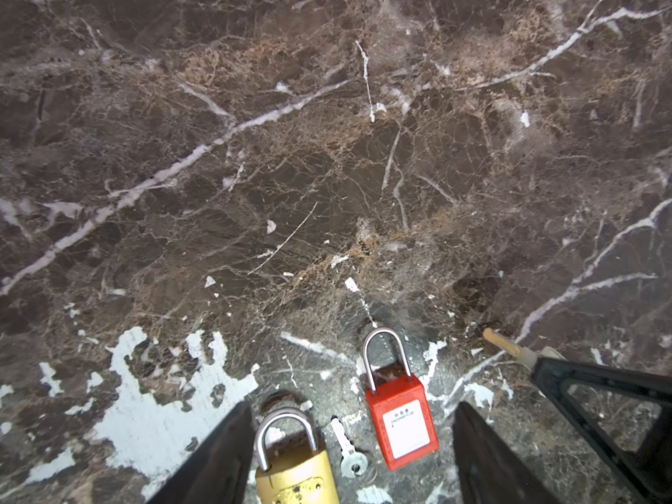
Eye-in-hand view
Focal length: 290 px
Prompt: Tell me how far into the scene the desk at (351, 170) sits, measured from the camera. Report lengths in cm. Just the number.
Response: 21.2

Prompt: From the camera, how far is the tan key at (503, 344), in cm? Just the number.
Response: 21.2

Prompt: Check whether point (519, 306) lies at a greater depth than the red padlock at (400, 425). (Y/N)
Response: Y

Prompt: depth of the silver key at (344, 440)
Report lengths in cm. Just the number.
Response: 21.1

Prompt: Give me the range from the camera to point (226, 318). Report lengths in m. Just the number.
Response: 0.201

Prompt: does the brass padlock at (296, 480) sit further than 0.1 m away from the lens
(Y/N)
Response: Y

